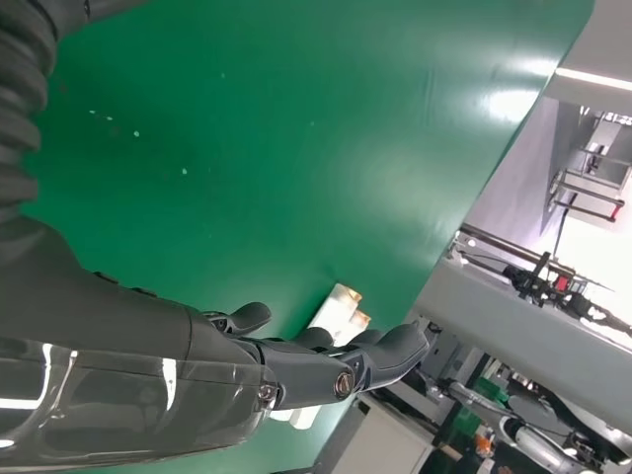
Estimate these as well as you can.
Input: Could you estimate how far the spot at pixel (423, 78) is from the camera? Tell me briefly.
Output: Close to 0.444m.
Input: Quick one: depth of the spot at pixel (546, 438)? Tell me briefly.
Output: Somewhere near 1.091m.
Input: Between the spot at pixel (80, 139) and the spot at pixel (587, 447), how much farther out is the latter? Tell me briefly.
Output: 0.846m more distance.
Input: Is the spot at pixel (365, 105) farther from the camera than the spot at pixel (439, 299)?
Output: no
Input: I'd like the distance from the camera to the spot at pixel (493, 337). Tell me briefly.
Output: I'd estimate 1.102m.
Input: In three-dimensional space, how far apart are the spot at pixel (546, 438) and the spot at pixel (365, 105)? Tell me briefly.
Output: 1.113m or so.
